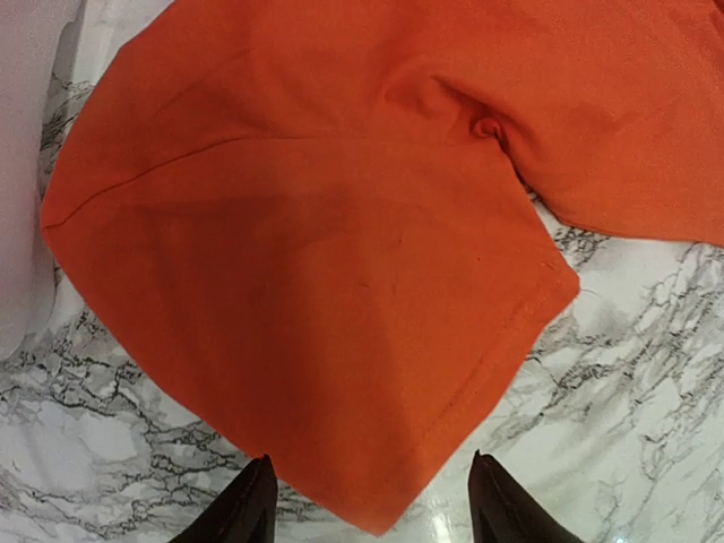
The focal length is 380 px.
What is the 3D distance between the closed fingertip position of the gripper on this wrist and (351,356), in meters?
0.062

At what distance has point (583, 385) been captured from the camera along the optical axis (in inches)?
6.64

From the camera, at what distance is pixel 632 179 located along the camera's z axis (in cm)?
17.2

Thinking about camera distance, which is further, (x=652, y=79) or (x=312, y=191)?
(x=652, y=79)

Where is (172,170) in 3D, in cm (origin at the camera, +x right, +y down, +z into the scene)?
(-8.1, -4.5, 13.9)

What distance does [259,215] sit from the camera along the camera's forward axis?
0.478ft

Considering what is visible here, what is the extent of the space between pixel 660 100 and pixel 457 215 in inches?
6.98

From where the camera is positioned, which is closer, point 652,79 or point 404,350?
point 404,350

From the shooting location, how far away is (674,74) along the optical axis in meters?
0.183

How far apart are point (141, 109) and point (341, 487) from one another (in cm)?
18.3

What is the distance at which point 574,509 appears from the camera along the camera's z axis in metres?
0.169

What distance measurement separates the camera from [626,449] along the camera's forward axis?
0.569ft

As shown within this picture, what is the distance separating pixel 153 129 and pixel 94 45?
0.079 meters

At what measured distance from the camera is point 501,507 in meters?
0.067

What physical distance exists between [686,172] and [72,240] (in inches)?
13.24

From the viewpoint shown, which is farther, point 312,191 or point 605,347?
point 605,347

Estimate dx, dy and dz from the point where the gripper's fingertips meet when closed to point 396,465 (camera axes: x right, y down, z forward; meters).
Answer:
(0.011, 0.028, 0.060)

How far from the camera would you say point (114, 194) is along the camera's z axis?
13.3 centimetres

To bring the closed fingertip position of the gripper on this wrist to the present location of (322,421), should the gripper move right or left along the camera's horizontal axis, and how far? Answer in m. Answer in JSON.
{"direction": "left", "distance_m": 0.020}

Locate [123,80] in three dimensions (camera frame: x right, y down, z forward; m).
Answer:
(-0.105, -0.085, 0.125)

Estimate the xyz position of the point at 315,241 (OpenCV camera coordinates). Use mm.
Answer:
(-21, -15, 149)

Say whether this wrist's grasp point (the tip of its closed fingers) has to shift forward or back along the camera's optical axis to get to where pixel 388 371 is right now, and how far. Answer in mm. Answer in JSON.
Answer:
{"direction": "forward", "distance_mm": 60}

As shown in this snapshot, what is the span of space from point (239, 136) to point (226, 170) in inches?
0.60

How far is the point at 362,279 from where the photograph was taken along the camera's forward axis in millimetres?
151

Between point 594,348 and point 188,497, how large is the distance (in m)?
0.210
